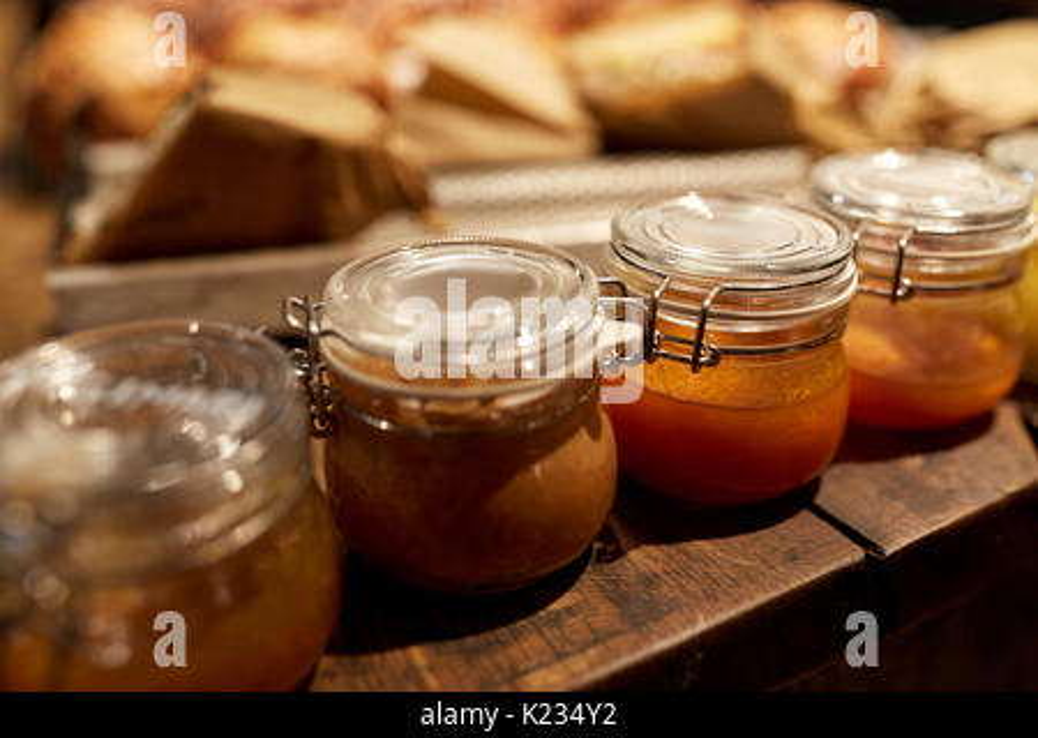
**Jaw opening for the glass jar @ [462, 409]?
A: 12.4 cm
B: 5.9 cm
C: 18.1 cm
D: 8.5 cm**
D: 8.5 cm

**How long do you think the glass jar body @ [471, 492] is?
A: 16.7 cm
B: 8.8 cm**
B: 8.8 cm

